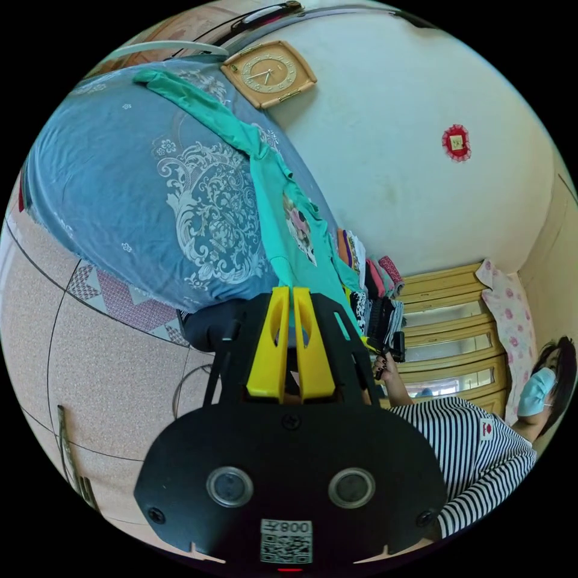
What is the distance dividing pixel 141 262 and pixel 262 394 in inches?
12.91

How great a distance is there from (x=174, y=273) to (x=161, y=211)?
4.86 inches

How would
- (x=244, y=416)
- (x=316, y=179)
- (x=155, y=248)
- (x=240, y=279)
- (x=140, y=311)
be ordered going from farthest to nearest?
(x=316, y=179) → (x=140, y=311) → (x=240, y=279) → (x=155, y=248) → (x=244, y=416)

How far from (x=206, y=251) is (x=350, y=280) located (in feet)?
3.116

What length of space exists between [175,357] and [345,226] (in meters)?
1.521

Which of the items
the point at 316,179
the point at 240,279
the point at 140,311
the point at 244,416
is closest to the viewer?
the point at 244,416

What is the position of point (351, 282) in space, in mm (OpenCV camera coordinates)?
(402, -85, 1090)

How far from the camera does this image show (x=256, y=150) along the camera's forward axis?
450mm

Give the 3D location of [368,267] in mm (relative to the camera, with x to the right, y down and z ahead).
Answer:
(703, -254, 1445)

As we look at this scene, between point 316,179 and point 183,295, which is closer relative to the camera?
point 183,295

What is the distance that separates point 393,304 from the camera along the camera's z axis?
1374 millimetres

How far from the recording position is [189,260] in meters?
0.293

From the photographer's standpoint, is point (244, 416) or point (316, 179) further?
point (316, 179)

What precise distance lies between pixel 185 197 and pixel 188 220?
0.052 meters

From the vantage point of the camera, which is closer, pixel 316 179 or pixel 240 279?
pixel 240 279

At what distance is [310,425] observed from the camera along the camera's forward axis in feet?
0.152

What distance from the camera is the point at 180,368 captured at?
0.736 m

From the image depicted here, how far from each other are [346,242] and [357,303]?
457 mm

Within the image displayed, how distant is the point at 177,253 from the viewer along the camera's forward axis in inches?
10.69

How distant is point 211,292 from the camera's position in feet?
1.155

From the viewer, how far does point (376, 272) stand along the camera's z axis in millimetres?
1431

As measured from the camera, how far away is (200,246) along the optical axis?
307mm

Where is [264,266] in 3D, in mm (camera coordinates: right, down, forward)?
(-74, -76, 446)
